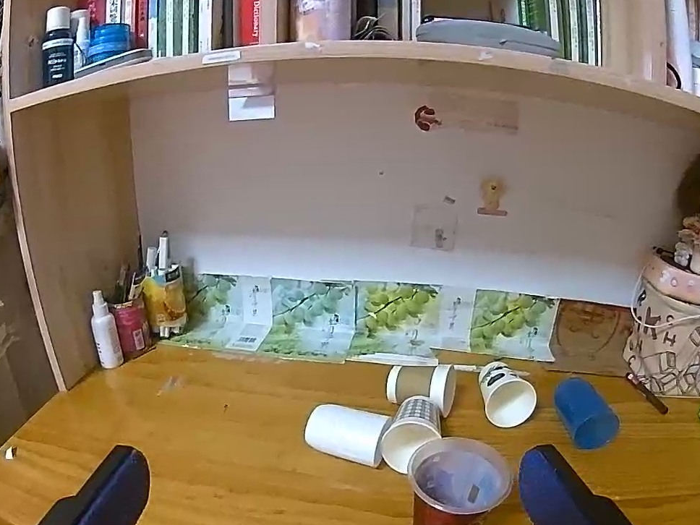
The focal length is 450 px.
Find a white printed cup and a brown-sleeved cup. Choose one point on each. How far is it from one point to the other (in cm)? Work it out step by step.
White printed cup: at (508, 393), depth ≈ 55.1 cm
Brown-sleeved cup: at (421, 386), depth ≈ 56.8 cm
Offset across the image ≈ 11.8 cm
Depth offset = 56.8 - 55.1 = 1.7 cm
Straight-line distance = √(offset across the image² + depth offset²) = √(11.8² + 1.7²) = 11.9 cm
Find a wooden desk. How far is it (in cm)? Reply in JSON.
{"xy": [220, 489], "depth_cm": 46.5}
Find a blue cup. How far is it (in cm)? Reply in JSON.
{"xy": [586, 413], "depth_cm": 49.0}
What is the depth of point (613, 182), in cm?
59.9
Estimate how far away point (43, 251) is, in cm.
54.9
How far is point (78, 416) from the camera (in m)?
0.569
